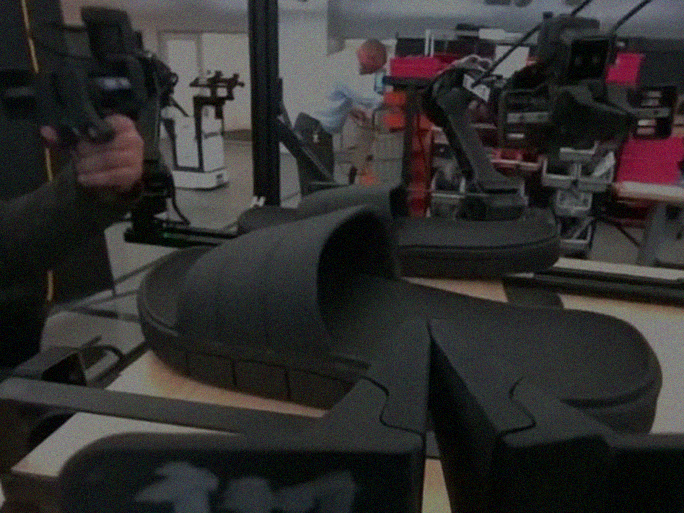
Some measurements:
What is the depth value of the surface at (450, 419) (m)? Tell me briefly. Roughly 0.08 metres from the viewpoint.
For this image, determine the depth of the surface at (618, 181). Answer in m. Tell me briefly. Estimated at 2.01 metres.
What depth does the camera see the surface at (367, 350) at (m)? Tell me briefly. Approximately 0.19 metres.
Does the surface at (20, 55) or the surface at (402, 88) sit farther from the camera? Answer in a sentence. I think the surface at (402, 88).
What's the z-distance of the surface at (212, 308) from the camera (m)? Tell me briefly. Roughly 0.20 metres.
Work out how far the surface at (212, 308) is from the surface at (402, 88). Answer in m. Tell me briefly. 2.57 metres or so.
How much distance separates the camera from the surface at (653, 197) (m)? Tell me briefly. Roughly 1.88 metres from the viewpoint.
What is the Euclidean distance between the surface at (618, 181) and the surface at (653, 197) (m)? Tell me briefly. 0.18 metres or so.
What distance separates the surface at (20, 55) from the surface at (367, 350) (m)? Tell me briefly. ~2.45 metres
